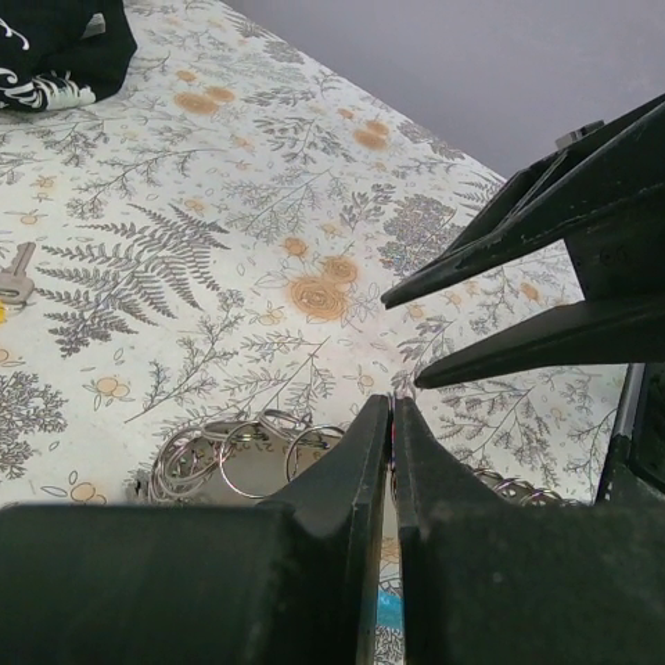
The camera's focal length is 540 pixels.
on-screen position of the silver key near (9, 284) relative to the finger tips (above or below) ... above
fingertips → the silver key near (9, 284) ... 0.263 metres
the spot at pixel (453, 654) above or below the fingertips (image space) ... below
